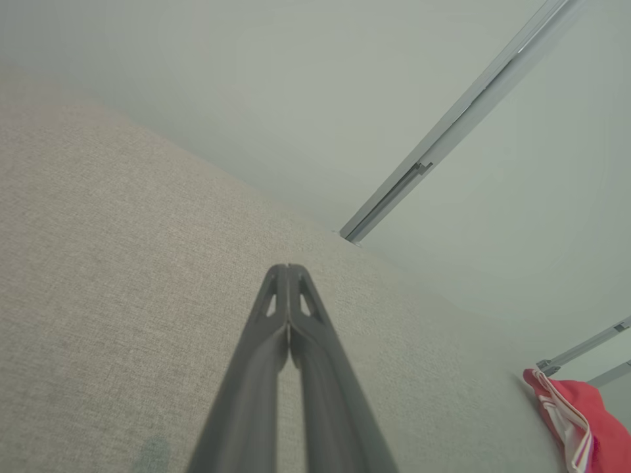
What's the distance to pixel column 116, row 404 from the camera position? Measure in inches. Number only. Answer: 6.2
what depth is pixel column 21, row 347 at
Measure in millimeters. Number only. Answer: 149
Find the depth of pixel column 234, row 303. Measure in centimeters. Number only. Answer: 25.8
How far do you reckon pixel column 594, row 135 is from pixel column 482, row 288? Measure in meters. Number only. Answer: 0.469
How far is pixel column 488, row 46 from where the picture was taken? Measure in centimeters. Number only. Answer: 62.7
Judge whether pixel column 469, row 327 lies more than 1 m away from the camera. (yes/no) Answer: No
